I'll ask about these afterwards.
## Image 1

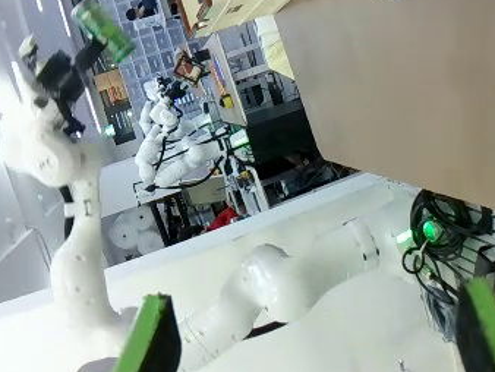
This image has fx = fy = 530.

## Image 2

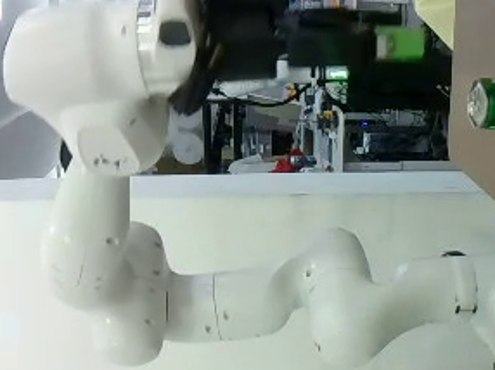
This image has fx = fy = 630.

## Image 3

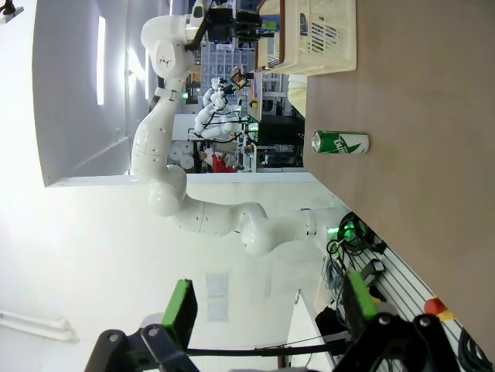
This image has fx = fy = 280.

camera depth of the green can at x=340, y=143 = 0.58 metres.
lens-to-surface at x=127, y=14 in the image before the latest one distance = 0.48 metres.
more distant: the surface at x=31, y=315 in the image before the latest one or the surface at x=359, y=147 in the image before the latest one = The surface at x=359, y=147 in the image before the latest one.
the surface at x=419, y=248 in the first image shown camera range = 0.96 metres.
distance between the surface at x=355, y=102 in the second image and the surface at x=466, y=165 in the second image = 1.90 metres.
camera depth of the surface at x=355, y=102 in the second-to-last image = 2.79 metres.
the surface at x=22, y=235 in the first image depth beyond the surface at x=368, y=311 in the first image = 1.54 metres.
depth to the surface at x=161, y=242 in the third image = 1.92 metres.
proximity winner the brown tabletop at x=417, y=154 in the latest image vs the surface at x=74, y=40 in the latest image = The brown tabletop at x=417, y=154 in the latest image.
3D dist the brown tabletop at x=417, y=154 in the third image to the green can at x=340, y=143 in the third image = 0.18 metres.
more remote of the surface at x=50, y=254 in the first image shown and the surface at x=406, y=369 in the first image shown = The surface at x=50, y=254 in the first image shown.
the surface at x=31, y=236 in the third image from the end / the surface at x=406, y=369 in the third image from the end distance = 3.31 metres.
